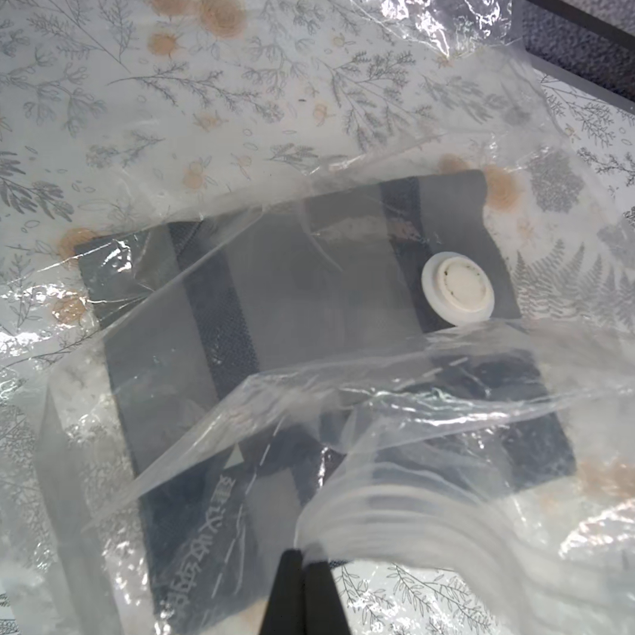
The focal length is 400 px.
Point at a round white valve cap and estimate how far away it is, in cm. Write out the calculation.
Position in the image: (456, 284)
Edge pixels: (450, 252), (464, 324)
Size in the image = sqrt((464 - 450)^2 + (324 - 252)^2) = 73 px
Real size: about 5.4 cm
Distance = focal length * real size / size in the image = 400 * 5.4 / 73 = 29.6 cm
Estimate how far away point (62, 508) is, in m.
0.25
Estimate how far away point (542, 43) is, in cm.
40.0
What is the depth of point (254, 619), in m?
0.25
